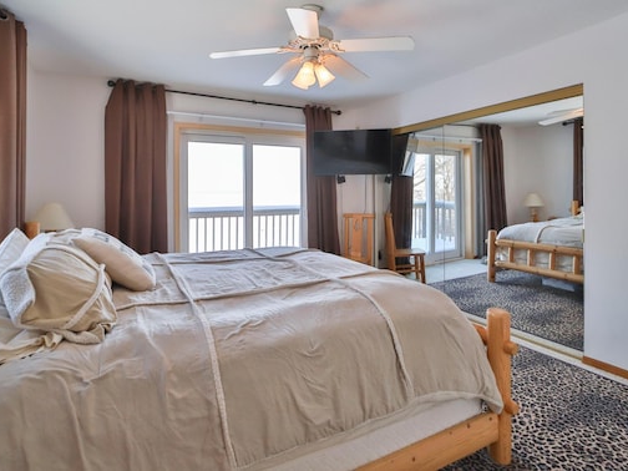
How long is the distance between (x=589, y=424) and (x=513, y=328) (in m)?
1.41

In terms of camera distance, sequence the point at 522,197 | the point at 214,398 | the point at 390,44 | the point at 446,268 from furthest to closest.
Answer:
the point at 446,268
the point at 522,197
the point at 390,44
the point at 214,398

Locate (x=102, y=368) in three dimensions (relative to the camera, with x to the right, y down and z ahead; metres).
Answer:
(-0.57, 0.36, 1.05)

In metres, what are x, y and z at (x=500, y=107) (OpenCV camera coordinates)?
(1.57, -1.08, 3.25)

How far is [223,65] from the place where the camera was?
338 cm

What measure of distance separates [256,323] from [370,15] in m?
2.14

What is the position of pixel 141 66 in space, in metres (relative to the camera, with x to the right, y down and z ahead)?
(-1.52, -1.49, 3.40)

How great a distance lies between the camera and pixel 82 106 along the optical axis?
3652mm

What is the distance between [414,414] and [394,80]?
3286 millimetres

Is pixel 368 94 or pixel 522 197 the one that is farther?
pixel 368 94

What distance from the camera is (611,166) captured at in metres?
2.49

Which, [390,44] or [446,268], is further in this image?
[446,268]

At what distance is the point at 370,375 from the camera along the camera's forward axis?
132 centimetres

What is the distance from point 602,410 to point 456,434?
118 centimetres

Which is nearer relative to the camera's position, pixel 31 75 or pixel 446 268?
pixel 31 75

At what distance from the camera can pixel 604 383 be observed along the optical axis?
94.8 inches

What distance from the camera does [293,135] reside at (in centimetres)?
469

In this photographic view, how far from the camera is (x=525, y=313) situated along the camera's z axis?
3.51 m

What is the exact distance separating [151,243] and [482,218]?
3.33 m

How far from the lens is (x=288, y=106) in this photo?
4.59 metres

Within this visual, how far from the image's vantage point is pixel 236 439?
3.52ft

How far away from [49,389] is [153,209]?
123 inches

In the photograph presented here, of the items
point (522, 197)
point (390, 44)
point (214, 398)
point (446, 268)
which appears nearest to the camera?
point (214, 398)
